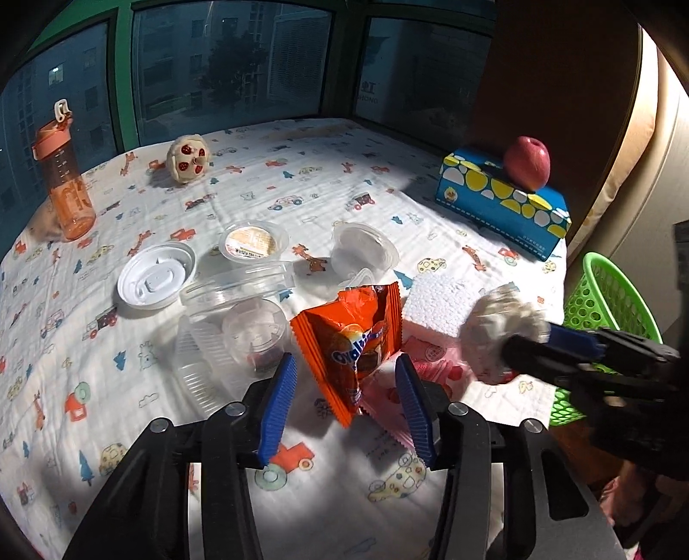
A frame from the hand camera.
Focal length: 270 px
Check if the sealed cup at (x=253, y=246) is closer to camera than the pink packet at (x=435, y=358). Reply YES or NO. NO
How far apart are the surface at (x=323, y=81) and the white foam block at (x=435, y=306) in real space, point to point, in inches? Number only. 31.2
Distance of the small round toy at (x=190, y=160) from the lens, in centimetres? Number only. 34.3
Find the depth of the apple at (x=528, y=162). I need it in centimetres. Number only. 27.5
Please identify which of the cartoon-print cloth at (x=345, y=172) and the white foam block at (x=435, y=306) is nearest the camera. white foam block
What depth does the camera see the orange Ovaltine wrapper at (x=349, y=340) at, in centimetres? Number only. 13.1
